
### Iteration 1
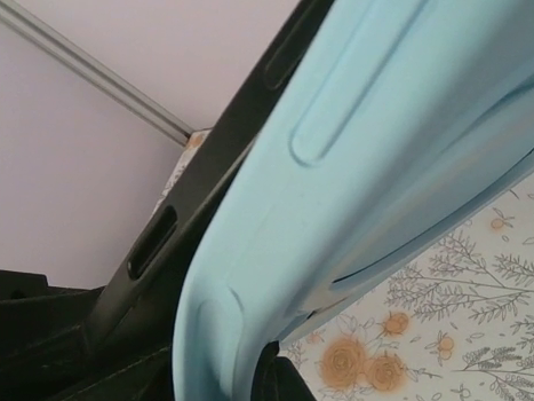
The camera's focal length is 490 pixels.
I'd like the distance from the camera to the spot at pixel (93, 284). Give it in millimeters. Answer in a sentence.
The image puts the spot at pixel (93, 284) at a depth of 804 mm.

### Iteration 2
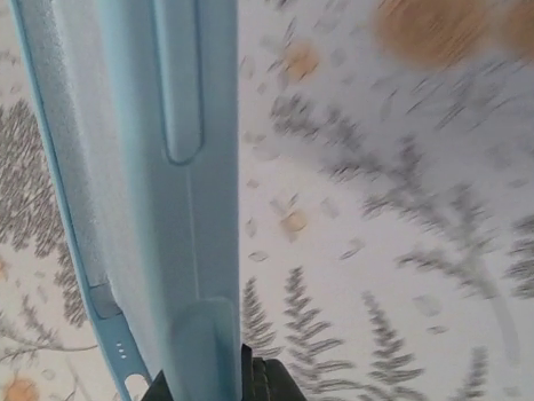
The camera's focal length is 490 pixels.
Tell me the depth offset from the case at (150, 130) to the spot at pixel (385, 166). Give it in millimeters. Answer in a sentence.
The additional distance from the camera to the spot at pixel (385, 166), beyond the case at (150, 130), is 141 mm.
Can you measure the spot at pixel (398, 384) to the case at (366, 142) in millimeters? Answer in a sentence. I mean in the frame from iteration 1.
From the spot at pixel (398, 384) to the case at (366, 142) it is 361 mm.

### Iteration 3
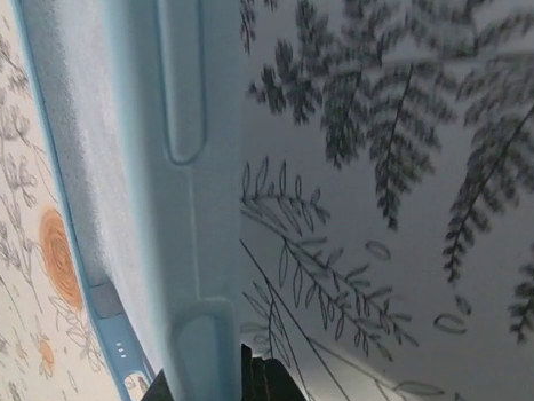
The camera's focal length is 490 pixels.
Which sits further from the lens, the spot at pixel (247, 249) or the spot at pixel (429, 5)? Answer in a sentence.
Of the spot at pixel (429, 5) and the spot at pixel (247, 249), the more distant from the viewpoint is the spot at pixel (247, 249).
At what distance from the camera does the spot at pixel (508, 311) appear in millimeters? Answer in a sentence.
The spot at pixel (508, 311) is at a depth of 78 mm.
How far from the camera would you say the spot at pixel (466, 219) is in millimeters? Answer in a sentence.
The depth of the spot at pixel (466, 219) is 80 mm.
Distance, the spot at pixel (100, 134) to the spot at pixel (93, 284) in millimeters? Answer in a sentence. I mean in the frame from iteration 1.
From the spot at pixel (100, 134) to the spot at pixel (93, 284) it is 254 mm.
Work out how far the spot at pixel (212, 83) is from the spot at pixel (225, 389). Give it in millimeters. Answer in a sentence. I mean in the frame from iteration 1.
The direct distance between the spot at pixel (212, 83) and the spot at pixel (225, 389) works out to 635 mm.

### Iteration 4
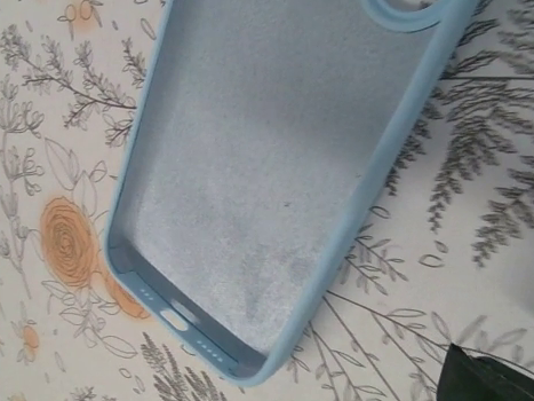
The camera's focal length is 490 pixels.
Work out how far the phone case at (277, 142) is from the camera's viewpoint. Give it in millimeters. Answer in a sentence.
Along the camera's viewing axis, the phone case at (277, 142) is 140 mm out.
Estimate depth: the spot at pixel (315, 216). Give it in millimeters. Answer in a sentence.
The depth of the spot at pixel (315, 216) is 135 mm.
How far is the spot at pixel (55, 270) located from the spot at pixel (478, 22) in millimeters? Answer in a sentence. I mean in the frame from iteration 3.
The straight-line distance between the spot at pixel (55, 270) and the spot at pixel (478, 22) is 175 mm.
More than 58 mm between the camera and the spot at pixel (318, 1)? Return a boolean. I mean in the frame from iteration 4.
true

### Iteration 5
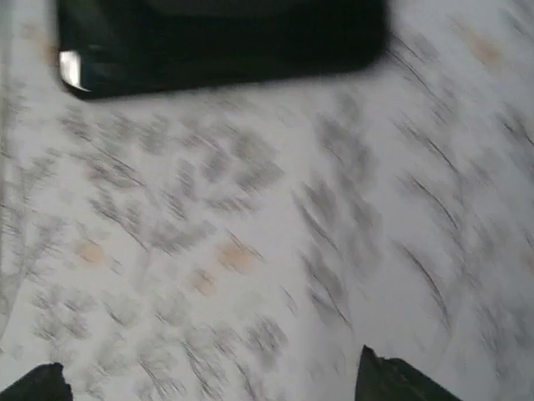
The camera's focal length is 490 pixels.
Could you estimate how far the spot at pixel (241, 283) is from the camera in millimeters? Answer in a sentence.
In camera coordinates, the spot at pixel (241, 283) has a depth of 225 mm.
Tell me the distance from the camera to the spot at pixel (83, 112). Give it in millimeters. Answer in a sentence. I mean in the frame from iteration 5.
Along the camera's viewing axis, the spot at pixel (83, 112) is 227 mm out.
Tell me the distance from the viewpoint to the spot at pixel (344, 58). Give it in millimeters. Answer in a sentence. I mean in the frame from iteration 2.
Seen from the camera, the spot at pixel (344, 58) lies at a depth of 206 mm.
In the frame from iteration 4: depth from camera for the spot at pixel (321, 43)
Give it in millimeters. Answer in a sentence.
The spot at pixel (321, 43) is at a depth of 129 mm.
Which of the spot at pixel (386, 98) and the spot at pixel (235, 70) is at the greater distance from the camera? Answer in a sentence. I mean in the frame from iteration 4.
Comparing the spot at pixel (235, 70) and the spot at pixel (386, 98), the more distant object is the spot at pixel (235, 70).
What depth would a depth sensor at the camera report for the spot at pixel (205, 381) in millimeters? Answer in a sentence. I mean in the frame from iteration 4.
From where the picture was taken, the spot at pixel (205, 381) is about 170 mm away.
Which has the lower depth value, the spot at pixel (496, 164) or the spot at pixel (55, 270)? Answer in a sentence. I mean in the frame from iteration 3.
Of the spot at pixel (496, 164) and the spot at pixel (55, 270), the one in front from the camera's view is the spot at pixel (496, 164).
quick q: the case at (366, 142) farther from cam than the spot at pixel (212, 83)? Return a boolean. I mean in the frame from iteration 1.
false
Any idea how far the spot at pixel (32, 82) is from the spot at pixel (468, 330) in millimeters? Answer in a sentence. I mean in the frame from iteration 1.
Measured point to point, the spot at pixel (32, 82) and the spot at pixel (468, 330) are 686 mm apart.
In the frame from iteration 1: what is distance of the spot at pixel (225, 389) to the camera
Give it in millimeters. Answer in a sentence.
In camera coordinates, the spot at pixel (225, 389) has a depth of 78 mm.
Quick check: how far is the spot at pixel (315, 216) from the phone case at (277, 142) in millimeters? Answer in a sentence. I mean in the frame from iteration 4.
The distance separating the spot at pixel (315, 216) and the phone case at (277, 142) is roughly 23 mm.
